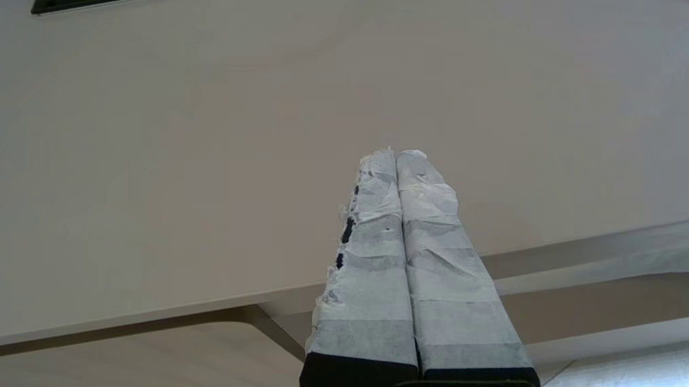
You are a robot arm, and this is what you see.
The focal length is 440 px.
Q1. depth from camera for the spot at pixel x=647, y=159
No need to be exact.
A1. 25 centimeters.

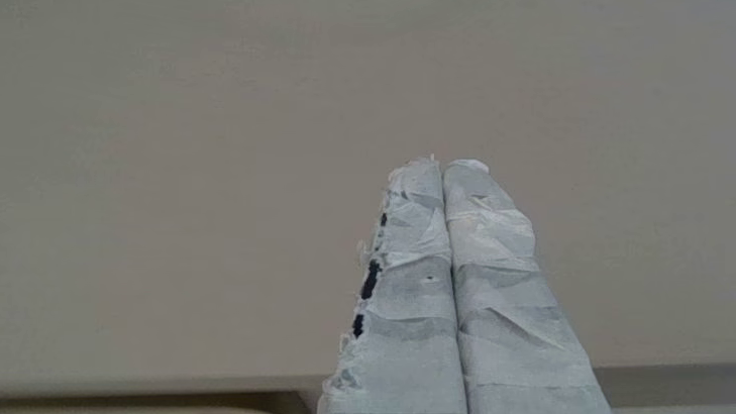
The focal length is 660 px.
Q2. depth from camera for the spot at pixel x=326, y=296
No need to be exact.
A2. 25 centimeters.

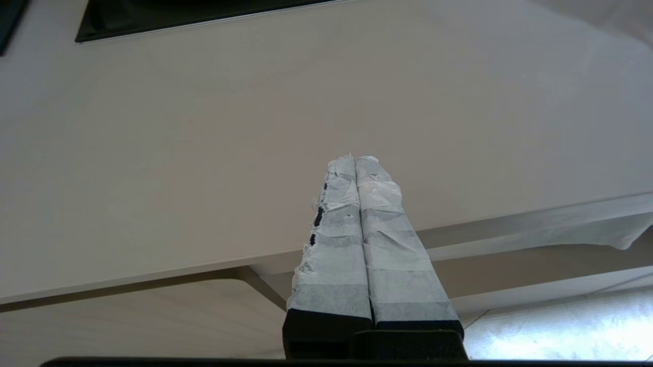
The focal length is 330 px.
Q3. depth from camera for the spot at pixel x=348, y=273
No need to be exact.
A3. 8 centimeters.

